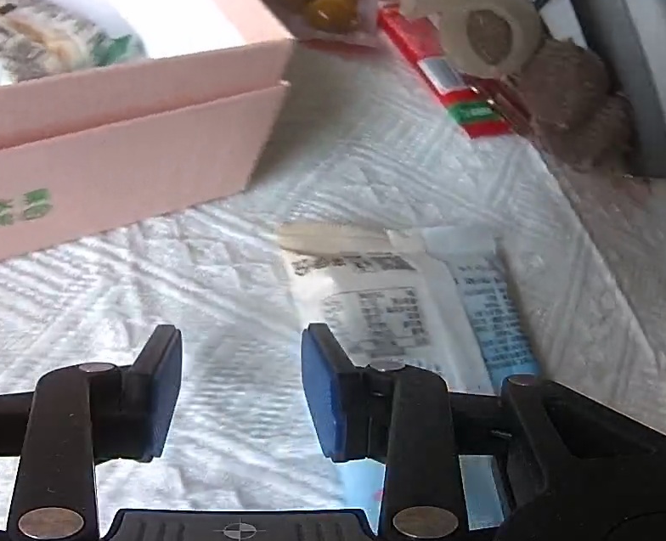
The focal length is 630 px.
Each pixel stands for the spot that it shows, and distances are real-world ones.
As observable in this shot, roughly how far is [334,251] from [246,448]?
79 millimetres

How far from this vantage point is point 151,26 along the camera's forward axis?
236 mm

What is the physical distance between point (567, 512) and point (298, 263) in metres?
0.160

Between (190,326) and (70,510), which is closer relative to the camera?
(70,510)

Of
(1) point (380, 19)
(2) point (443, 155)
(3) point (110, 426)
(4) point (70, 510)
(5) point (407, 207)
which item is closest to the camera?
(4) point (70, 510)

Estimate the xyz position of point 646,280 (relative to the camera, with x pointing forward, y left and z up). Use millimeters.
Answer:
(301, -163, -10)

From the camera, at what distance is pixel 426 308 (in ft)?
0.700

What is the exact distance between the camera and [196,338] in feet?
0.625

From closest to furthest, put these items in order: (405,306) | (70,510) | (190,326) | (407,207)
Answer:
(70,510)
(190,326)
(405,306)
(407,207)

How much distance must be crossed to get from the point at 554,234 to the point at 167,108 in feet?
0.645

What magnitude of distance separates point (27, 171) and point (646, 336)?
269 millimetres

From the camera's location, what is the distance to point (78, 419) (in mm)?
80

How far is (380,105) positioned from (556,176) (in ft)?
0.338

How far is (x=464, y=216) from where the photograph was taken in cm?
27.1

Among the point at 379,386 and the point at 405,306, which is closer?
the point at 379,386

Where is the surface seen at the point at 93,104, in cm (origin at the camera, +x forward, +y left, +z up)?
(14.7, 5.9, 4.1)

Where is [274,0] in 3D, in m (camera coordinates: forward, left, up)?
(0.303, 0.027, 0.137)

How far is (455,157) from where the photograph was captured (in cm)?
29.1

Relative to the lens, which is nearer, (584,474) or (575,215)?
(584,474)

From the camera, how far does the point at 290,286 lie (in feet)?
0.702

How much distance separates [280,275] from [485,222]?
4.14 inches

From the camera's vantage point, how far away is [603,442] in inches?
3.20

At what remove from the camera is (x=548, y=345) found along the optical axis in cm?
24.8
